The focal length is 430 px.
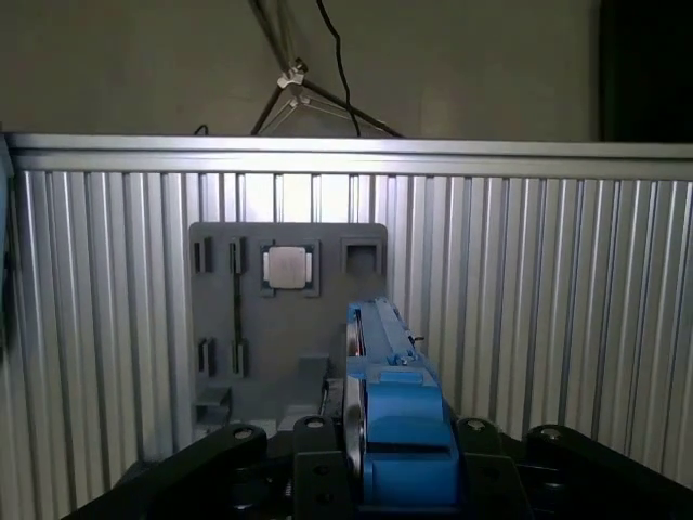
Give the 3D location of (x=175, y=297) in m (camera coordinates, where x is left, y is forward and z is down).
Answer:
(0.185, 0.453, 0.038)

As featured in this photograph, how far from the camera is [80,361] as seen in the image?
1.519 feet

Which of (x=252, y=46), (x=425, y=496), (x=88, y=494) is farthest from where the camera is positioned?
(x=252, y=46)

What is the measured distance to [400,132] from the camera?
1.196 m

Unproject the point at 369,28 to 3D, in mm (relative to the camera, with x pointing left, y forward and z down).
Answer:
(-58, 1165, -646)

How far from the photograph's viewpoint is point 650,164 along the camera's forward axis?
0.445 m

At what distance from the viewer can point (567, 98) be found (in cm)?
120.3

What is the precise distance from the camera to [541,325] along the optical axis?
0.461 meters

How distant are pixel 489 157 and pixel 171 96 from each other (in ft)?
3.399

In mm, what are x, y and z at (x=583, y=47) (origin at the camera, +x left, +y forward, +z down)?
(-666, 1192, -611)

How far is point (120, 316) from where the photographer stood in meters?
0.455

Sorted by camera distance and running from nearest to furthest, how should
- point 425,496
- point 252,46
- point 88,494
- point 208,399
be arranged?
point 425,496 → point 208,399 → point 88,494 → point 252,46

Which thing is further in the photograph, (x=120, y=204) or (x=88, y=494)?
(x=88, y=494)

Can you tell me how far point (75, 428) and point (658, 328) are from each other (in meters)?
0.660

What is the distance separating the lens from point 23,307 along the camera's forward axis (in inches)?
17.93

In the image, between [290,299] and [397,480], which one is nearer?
[397,480]

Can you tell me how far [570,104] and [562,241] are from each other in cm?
95.6

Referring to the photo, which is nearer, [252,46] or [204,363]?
[204,363]

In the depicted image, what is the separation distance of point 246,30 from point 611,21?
101.1 cm

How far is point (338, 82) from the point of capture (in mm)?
1174

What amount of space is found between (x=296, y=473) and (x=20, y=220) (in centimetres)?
49.8

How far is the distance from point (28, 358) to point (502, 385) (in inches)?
20.69

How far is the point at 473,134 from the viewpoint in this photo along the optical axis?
120.4cm
